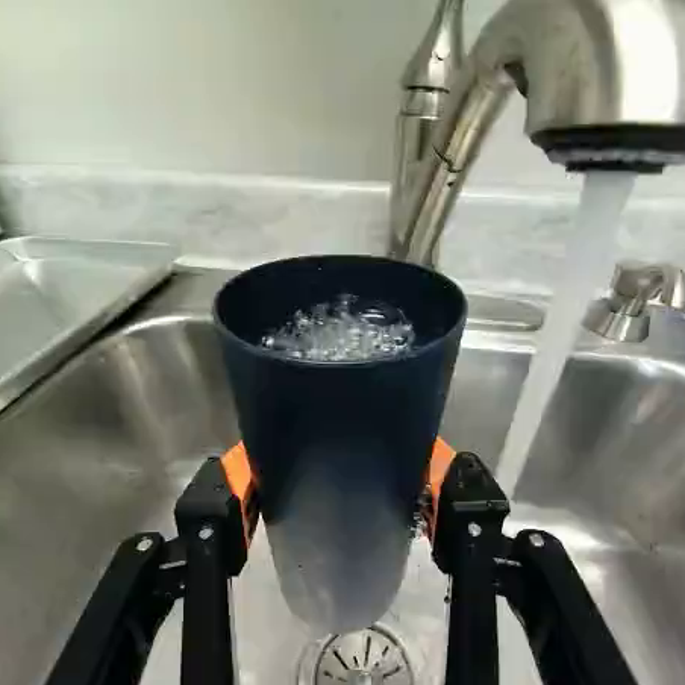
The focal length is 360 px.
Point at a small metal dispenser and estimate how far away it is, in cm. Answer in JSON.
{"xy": [626, 299], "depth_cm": 31.0}
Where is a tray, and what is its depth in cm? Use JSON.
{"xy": [3, 338], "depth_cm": 37.1}
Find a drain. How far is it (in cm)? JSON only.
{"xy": [361, 681], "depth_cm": 28.8}
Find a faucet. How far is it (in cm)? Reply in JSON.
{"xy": [626, 64], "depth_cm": 8.6}
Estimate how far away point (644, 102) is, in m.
0.08
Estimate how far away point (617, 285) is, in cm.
31.1
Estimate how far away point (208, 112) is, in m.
0.38
